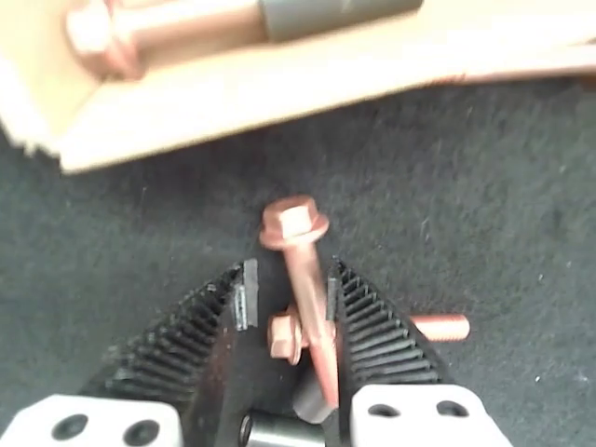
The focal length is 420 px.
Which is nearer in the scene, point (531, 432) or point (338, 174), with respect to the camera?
point (338, 174)

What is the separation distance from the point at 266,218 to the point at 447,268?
6.5cm

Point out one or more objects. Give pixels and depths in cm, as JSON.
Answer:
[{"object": "copper bolt", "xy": [297, 251], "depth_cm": 13.3}]

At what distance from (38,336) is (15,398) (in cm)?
3.8

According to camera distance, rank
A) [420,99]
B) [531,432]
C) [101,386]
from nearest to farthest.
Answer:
1. [101,386]
2. [420,99]
3. [531,432]

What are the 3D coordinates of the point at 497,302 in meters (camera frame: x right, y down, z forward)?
(0.074, 0.030, 0.151)

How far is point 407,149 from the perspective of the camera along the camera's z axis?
0.125 meters

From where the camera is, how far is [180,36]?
0.094 m

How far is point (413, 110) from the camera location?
121 millimetres

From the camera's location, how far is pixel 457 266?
0.144m

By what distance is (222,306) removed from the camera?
0.110m

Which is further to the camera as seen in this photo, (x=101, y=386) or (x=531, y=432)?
(x=531, y=432)

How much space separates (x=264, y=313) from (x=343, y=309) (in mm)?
49

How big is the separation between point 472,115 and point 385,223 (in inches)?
1.60

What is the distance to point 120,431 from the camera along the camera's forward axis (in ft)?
0.219

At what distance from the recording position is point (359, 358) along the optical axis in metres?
0.098

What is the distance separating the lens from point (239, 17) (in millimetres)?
91

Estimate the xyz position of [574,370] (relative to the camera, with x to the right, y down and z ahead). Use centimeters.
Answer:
(11.1, 6.0, 16.4)
